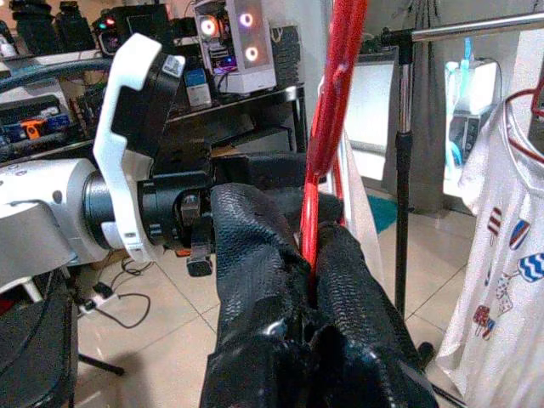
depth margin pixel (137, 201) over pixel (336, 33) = 4 inches
